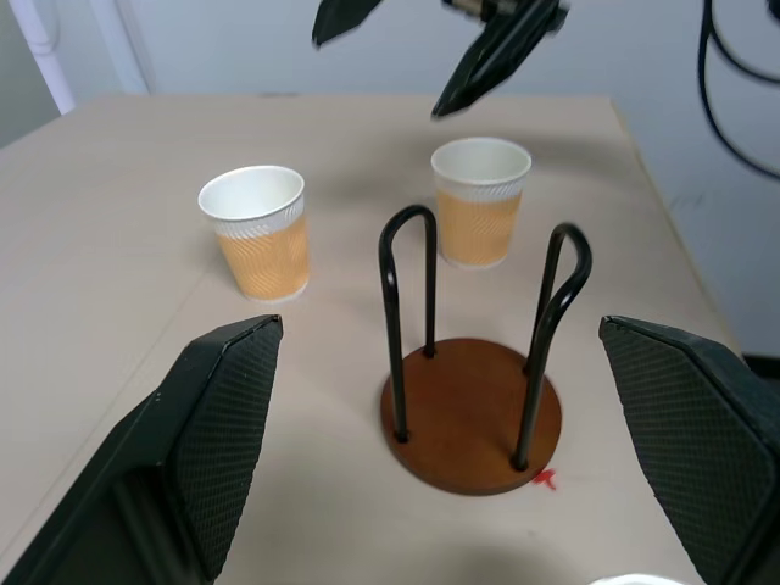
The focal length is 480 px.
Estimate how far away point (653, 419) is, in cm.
8.4
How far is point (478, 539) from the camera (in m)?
0.24
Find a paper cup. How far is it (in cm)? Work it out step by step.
Location: (252, 204)
Edge pixels: (250, 167), (256, 298)
Size in pixels = √((256 - 250)² + (298 - 167)²) = 131 px
Real size ≈ 10.3 cm
Distance from the camera = focal length · real size / size in pixels = 480 · 10.3 / 131 = 37.7 cm
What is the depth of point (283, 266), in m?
0.37
